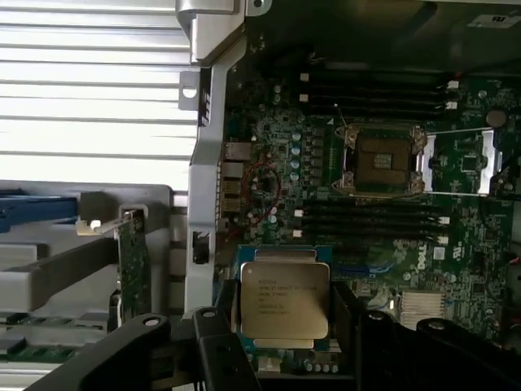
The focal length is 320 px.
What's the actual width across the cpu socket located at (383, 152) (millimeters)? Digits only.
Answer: 81
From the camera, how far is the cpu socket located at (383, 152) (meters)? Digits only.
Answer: 0.335
